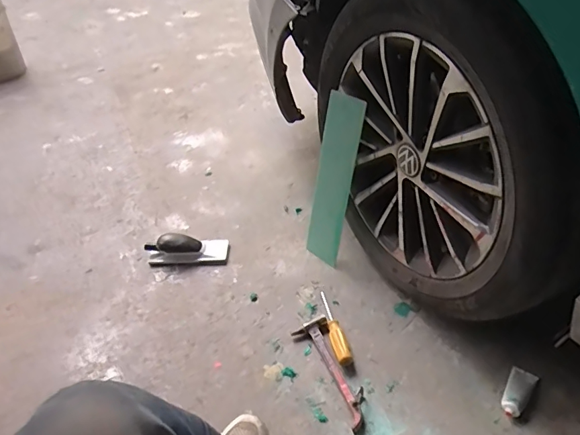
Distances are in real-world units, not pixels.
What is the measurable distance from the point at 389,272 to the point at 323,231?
0.185 m

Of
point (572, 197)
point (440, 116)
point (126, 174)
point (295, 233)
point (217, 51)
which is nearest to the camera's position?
point (572, 197)

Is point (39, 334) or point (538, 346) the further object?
point (39, 334)

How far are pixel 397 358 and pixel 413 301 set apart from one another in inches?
5.28

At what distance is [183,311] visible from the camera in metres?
1.016

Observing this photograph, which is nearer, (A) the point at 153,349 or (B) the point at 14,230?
(A) the point at 153,349

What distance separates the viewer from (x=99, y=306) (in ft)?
3.378

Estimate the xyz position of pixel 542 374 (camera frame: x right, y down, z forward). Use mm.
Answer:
(462, 287, 840)

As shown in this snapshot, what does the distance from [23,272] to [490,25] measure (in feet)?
3.741

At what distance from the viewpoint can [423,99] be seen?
0.763 meters

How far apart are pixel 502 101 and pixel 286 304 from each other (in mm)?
610

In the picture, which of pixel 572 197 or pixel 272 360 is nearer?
pixel 572 197

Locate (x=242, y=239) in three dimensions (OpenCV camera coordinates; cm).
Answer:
(-12.6, 5.7, 121.0)

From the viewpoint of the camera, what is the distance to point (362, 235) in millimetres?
1059

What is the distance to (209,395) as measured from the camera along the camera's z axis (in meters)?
0.860

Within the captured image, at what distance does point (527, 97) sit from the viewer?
0.564m

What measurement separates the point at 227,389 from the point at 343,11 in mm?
739

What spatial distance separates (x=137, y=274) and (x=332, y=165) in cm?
53.5

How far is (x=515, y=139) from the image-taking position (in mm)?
600

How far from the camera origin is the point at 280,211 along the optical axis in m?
1.239

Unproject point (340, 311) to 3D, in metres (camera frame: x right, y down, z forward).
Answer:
(0.107, 0.200, 0.982)

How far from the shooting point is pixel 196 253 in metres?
1.116

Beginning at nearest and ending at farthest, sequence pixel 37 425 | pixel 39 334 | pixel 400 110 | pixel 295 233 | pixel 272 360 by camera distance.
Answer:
pixel 37 425 < pixel 400 110 < pixel 272 360 < pixel 39 334 < pixel 295 233
